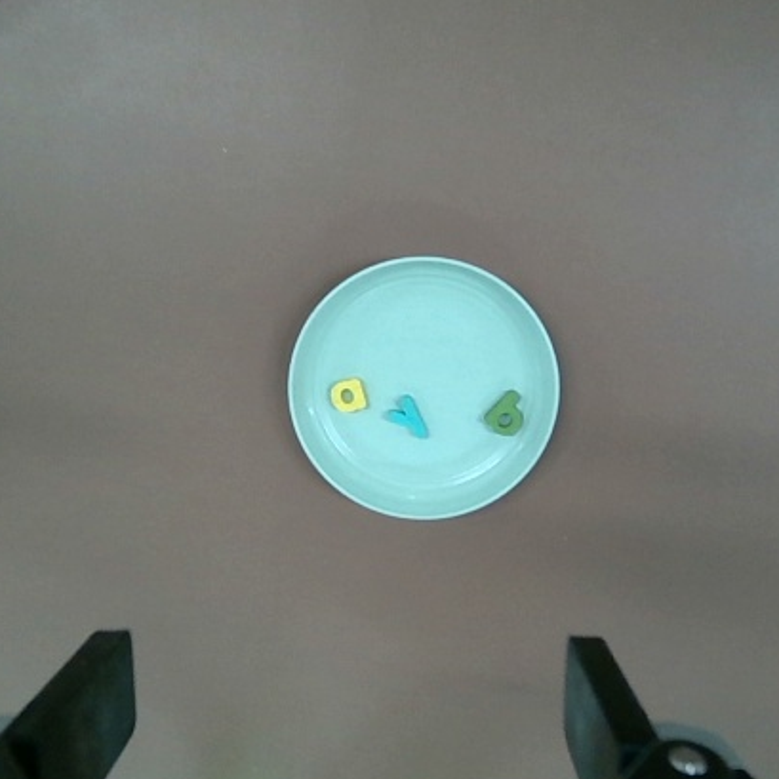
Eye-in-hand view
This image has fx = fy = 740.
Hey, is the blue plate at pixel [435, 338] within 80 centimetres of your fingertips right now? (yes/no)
Yes

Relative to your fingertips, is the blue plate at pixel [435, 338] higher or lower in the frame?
Higher

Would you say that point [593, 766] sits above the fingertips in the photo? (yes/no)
No

